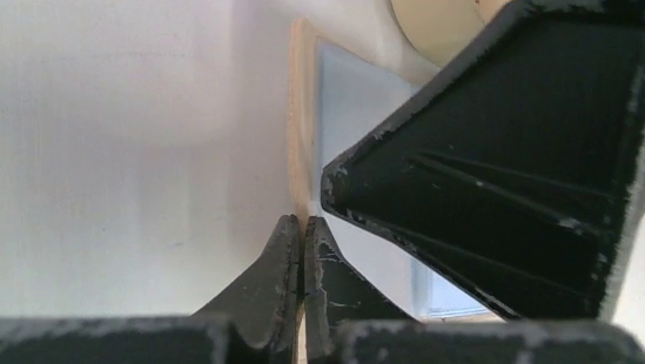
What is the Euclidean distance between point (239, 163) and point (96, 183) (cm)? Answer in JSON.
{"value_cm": 4.7}
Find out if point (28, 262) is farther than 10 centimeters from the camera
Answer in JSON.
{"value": true}
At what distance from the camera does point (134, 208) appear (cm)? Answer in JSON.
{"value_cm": 15.5}
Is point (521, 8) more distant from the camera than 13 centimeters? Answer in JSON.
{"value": false}
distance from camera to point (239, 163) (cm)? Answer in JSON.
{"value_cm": 17.5}
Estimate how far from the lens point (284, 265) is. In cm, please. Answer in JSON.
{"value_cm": 10.4}
